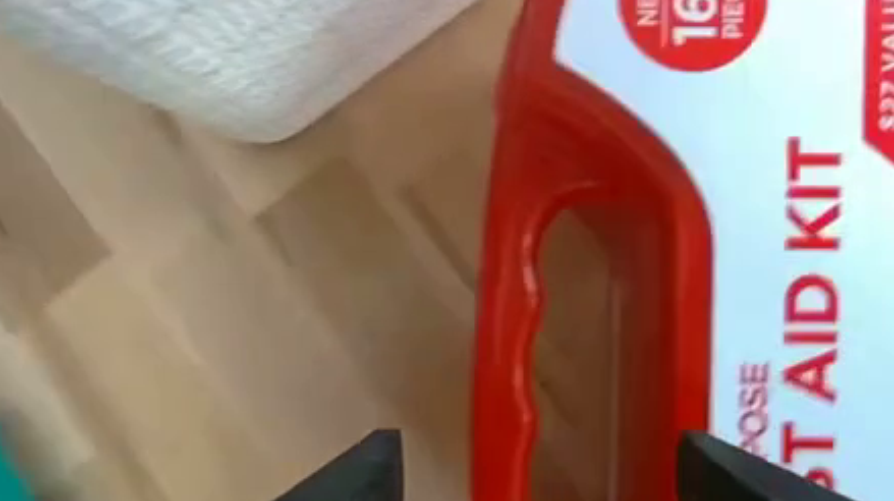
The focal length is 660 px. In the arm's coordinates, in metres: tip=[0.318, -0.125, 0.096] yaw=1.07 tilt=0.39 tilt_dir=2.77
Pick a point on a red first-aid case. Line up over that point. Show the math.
Red first-aid case: pixel (825, 143)
Where the gripper would land: (539, 402)
Error right in the image ≈ 0.055 m
Error up in the image ≈ 0.058 m
Image right, in the arm's axes = (cos(yaw), sin(yaw)) = (cos(1.07), sin(1.07)) = (0.480, 0.877)
Image up, in the arm's axes = (-sin(yaw), cos(yaw)) = (-0.877, 0.480)
Move = error right · image right + error up · image up = 0.055 · (0.480, 0.877) + 0.058 · (-0.877, 0.480) = (-0.024, 0.076) m
Target = tip + move = (0.318, -0.125) + (-0.024, 0.076) = (0.294, -0.049) m
Length of the move = √((-0.024)² + 0.076²) = 0.080 m
Already lined up (within 0.02 m)? 0.080 ≥ 0.02, so no
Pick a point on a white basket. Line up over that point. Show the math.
White basket: pixel (241, 47)
Where the gripper would land: (539, 402)
Error right in the image ≈ -0.067 m
Error up in the image ≈ 0.083 m
Image right, in the arm's axes = (cos(yaw), sin(yaw)) = (cos(1.07), sin(1.07)) = (0.480, 0.877)
Image up, in the arm's axes = (-sin(yaw), cos(yaw)) = (-0.877, 0.480)
Move = error right · image right + error up · image up = -0.067 · (0.480, 0.877) + 0.083 · (-0.877, 0.480) = (-0.105, -0.019) m
Target = tip + move = (0.318, -0.125) + (-0.105, -0.019) = (0.213, -0.144) m
Length of the move = √((-0.105)² + (-0.019)²) = 0.107 m
Already lined up (within 0.02 m)? 0.107 ≥ 0.02, so no
